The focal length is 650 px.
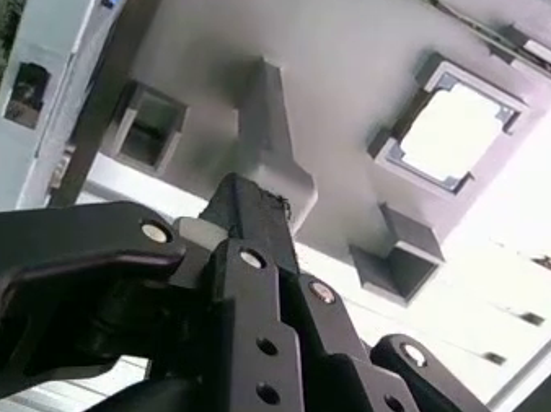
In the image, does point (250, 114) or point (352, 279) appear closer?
point (250, 114)

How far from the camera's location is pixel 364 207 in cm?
39.7

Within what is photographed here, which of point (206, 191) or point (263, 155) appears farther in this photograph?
point (206, 191)

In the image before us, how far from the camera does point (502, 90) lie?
360 mm

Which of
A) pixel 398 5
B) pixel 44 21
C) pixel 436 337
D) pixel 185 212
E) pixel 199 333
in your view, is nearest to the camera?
pixel 199 333

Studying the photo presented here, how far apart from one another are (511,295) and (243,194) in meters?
0.34

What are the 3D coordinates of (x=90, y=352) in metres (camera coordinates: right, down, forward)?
(-0.031, 0.024, 0.104)

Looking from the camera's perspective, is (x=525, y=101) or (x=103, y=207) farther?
(x=525, y=101)

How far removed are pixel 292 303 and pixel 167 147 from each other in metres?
0.22

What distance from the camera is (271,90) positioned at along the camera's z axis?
1.030 ft

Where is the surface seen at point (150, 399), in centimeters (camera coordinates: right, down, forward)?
(-1.6, 2.5, 8.1)

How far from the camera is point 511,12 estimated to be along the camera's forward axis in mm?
348

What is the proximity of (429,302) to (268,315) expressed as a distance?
1.175 feet

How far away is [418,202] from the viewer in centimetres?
39.8

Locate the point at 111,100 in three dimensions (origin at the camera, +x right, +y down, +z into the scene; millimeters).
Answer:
(-88, -57, 344)

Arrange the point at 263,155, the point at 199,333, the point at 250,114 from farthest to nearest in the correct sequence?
1. the point at 250,114
2. the point at 263,155
3. the point at 199,333

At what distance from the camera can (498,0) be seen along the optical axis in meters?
0.34

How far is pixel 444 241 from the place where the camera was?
41.3 centimetres

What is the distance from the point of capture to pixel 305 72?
0.35 meters

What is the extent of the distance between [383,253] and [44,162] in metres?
0.24

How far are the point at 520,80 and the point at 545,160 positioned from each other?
2.29 inches

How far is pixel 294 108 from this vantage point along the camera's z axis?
14.34 inches

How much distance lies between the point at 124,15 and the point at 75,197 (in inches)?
4.36
